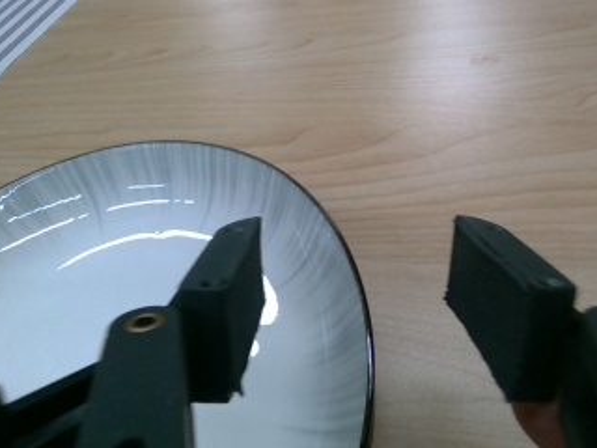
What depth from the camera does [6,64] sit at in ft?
1.176

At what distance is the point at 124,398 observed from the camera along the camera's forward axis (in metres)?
0.054

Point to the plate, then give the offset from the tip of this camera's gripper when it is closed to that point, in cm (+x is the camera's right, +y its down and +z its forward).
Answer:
(69, 279), offset (-11.1, 1.5, 6.3)

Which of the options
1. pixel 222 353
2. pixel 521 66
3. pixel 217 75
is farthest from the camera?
pixel 217 75

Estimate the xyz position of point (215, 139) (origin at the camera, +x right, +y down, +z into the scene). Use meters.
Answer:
(-0.049, -0.050, 0.243)

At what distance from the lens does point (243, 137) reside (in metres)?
0.239

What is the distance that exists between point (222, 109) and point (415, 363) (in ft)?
0.625

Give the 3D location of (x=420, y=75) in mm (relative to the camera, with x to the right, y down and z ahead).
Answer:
(75, -91, 243)

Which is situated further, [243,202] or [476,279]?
[243,202]

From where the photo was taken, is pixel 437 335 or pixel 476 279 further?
pixel 437 335

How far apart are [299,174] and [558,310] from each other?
0.158 m

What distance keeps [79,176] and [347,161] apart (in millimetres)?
123

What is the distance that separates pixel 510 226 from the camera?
6.67 inches

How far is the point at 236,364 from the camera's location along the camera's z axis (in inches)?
3.00

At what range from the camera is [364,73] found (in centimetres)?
25.4

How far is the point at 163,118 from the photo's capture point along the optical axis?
265mm

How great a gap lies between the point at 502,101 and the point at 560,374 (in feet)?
0.613

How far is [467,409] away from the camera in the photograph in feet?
0.434
